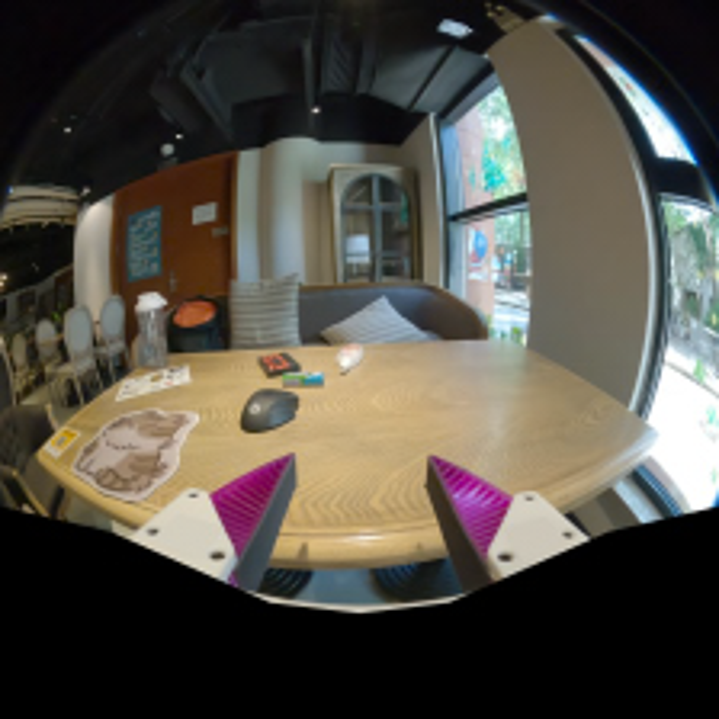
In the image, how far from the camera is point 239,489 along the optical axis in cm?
10.9

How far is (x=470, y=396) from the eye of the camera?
493 millimetres

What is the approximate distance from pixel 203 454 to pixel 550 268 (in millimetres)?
1337

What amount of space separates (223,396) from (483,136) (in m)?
2.27

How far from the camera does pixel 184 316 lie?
1.42 meters

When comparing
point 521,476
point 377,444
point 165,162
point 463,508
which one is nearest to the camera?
point 463,508

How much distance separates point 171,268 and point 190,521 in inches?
141.86

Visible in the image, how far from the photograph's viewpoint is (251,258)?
2.81m

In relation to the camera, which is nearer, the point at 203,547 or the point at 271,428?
the point at 203,547

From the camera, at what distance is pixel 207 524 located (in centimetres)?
7.7

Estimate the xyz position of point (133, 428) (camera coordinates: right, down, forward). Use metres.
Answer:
(-0.413, 0.128, 0.370)

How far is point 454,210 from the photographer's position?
2067mm

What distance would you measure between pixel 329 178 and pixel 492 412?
2740mm

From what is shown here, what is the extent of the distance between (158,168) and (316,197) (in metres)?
2.25

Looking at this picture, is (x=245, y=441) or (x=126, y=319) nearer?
(x=245, y=441)

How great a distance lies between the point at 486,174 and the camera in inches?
61.06

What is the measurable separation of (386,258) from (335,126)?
1614 mm

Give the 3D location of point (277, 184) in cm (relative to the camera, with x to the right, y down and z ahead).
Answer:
(-84.7, -179.0, 240.0)

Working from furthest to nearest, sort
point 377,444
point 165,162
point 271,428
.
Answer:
point 165,162 → point 271,428 → point 377,444

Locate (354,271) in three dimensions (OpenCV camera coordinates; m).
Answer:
(-0.051, -0.838, 2.617)

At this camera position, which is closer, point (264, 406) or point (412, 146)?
point (264, 406)

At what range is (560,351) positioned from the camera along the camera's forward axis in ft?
3.22

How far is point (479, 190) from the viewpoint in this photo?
5.546 ft
